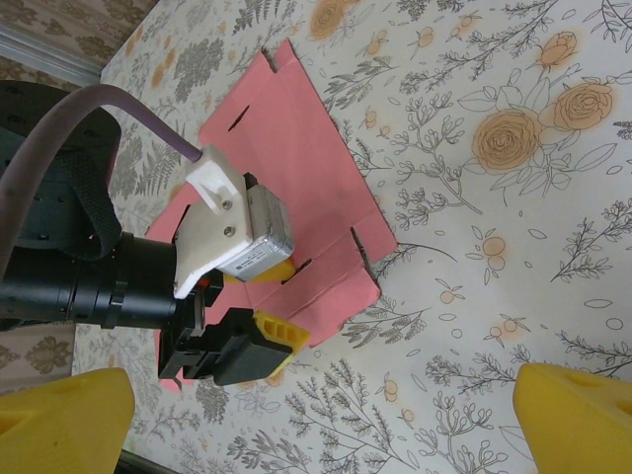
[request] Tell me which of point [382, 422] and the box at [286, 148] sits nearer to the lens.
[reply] Out of point [382, 422] and the box at [286, 148], closest to the camera is point [382, 422].
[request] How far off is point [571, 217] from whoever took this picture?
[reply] Seen from the camera, point [571, 217] lies at a depth of 0.203 metres.
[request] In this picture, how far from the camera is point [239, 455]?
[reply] Along the camera's viewing axis, point [239, 455] is 0.353 metres out.
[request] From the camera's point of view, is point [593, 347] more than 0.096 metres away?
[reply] Yes
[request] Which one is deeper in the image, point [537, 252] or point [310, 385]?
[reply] In terms of distance to the camera, between point [310, 385] and point [537, 252] the larger belongs to point [310, 385].
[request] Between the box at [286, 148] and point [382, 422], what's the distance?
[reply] The box at [286, 148] and point [382, 422] are 0.245 metres apart.
